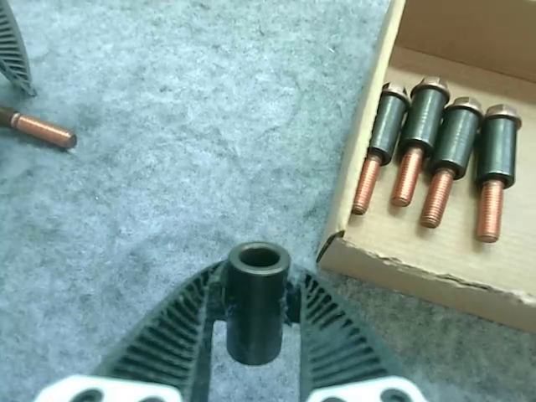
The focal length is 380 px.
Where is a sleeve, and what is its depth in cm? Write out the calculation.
Position in the image: (255, 301)
Edges: (246, 364), (260, 242)
Size in pixels = √((260 - 246)² + (364 - 242)²) = 123 px
Real size ≈ 3.9 cm
Distance = focal length · real size / size in pixels = 380 · 3.9 / 123 = 12.0 cm
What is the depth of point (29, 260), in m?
0.174
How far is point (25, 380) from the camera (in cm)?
15.4
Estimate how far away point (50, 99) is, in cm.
20.8
